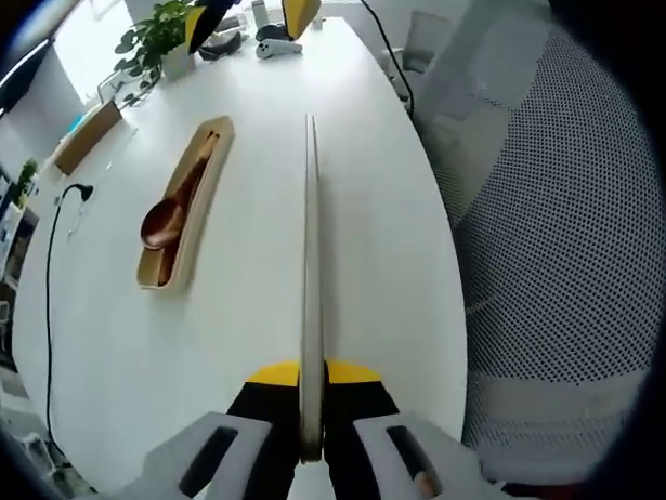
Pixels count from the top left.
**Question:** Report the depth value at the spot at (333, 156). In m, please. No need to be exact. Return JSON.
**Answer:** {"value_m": 0.23}

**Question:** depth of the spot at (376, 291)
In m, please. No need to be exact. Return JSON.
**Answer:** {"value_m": 0.17}

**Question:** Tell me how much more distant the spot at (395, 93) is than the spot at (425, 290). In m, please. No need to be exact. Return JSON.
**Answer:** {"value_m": 0.14}

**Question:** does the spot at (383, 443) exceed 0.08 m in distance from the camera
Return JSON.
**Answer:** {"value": false}

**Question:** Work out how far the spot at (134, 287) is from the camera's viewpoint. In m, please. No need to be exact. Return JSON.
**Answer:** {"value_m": 0.17}

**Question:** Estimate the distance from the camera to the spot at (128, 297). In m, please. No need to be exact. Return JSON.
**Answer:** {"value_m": 0.16}

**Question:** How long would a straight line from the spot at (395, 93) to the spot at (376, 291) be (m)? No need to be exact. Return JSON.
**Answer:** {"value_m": 0.33}

